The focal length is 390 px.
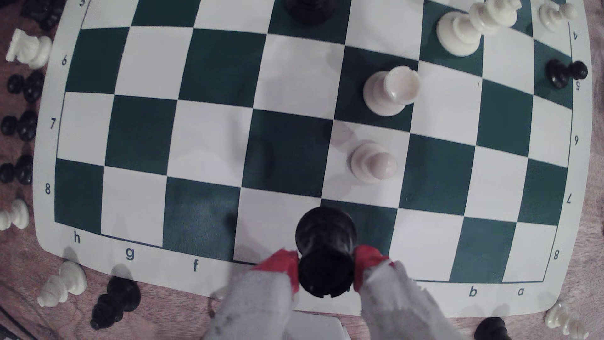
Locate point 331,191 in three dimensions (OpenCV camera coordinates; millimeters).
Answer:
(6, 6, 180)

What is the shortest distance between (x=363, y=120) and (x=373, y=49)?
1.34 inches

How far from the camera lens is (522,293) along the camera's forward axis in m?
0.20

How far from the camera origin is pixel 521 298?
19.8cm

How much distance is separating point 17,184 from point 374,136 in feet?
0.70

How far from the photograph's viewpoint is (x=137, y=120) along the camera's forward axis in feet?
0.55

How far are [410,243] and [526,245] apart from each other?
7.6 centimetres

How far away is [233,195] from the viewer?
0.18 metres

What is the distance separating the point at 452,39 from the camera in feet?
0.55

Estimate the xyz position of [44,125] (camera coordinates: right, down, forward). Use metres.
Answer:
(-0.155, -0.030, 0.163)

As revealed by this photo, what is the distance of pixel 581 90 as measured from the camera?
7.17 inches

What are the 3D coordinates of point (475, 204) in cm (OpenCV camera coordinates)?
(8.2, 1.3, 18.6)

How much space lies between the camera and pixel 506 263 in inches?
7.59

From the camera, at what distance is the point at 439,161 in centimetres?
18.2

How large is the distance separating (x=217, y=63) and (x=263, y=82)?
24 mm

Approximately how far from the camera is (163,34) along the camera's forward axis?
6.46 inches

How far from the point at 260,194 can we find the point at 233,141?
0.089ft

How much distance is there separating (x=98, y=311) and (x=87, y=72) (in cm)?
12.2
